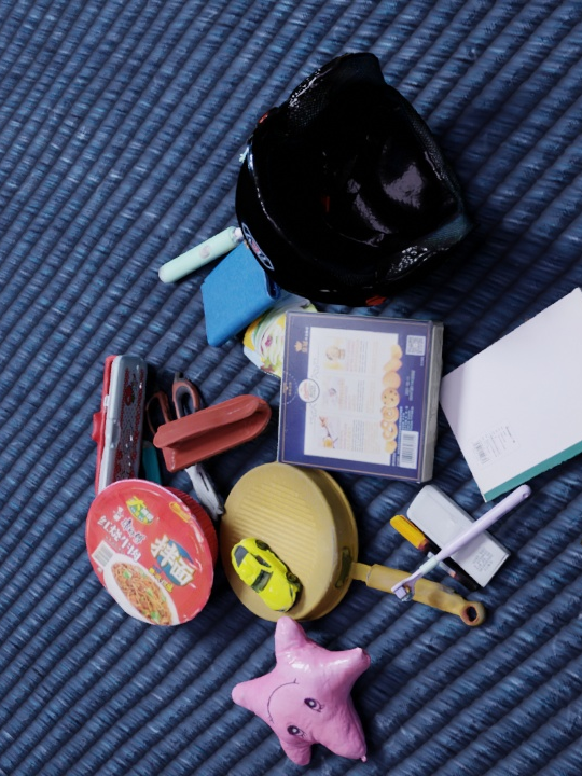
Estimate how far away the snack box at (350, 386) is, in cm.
112.5
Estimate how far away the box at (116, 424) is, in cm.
131.8
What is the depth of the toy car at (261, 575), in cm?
116.1
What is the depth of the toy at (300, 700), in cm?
115.2
